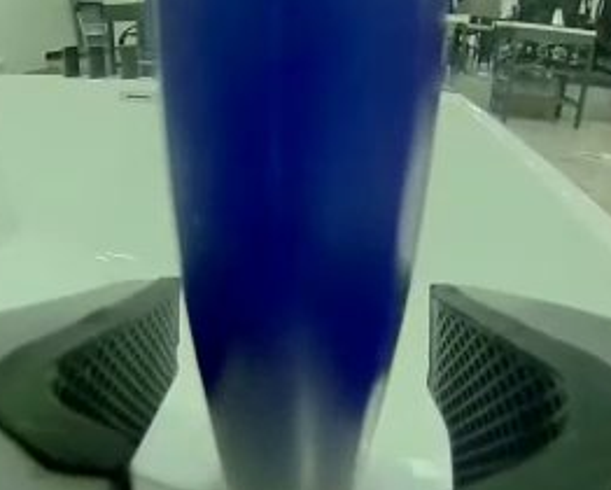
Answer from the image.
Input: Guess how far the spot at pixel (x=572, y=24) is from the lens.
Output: 2467 mm
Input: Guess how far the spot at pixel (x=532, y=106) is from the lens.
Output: 2616 mm
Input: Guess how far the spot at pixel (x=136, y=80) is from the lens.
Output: 721 mm
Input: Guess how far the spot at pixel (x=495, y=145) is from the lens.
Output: 438 mm
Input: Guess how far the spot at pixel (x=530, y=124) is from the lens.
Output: 2456 mm
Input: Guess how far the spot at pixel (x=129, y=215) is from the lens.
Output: 866 mm
